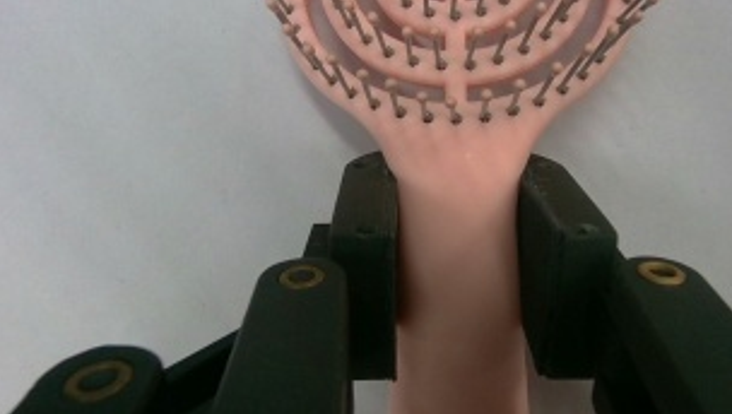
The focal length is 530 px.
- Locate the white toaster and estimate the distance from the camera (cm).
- There isn't a white toaster in this view.
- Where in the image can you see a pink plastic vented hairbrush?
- (x=458, y=63)
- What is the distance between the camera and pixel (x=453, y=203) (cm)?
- 8.7cm.
